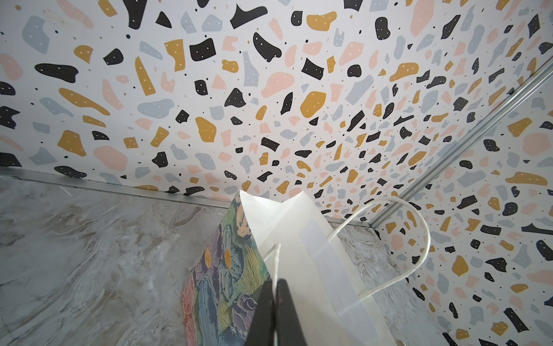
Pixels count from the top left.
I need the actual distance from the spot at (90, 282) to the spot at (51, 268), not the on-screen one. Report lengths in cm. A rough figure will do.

~6 centimeters

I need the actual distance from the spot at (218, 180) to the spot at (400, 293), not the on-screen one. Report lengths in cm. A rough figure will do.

~70 centimeters

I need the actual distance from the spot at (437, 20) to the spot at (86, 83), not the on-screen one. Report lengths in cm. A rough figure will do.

~70 centimeters

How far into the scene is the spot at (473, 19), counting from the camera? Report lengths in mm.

~439 millimeters

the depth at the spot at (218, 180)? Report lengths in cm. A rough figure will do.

~54 centimeters

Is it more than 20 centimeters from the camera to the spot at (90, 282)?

yes

